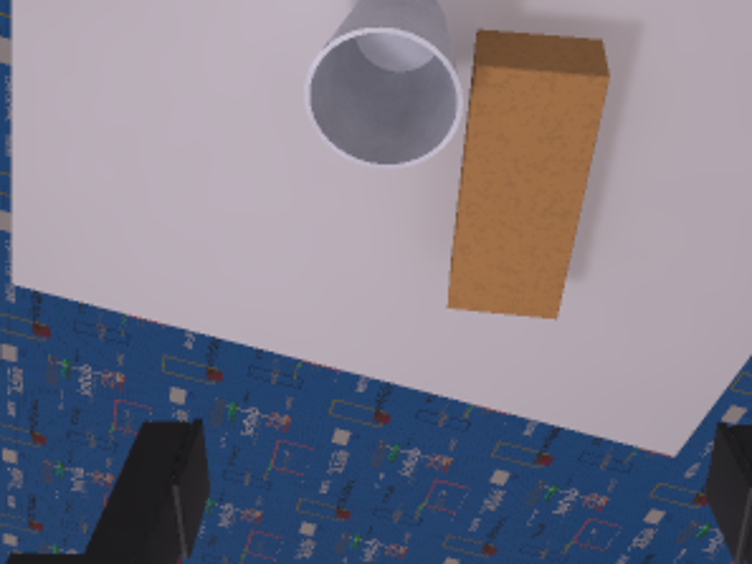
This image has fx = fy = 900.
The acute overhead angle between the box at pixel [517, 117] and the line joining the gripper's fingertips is 87°.
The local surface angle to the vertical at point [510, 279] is 90°.
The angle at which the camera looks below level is 49°.
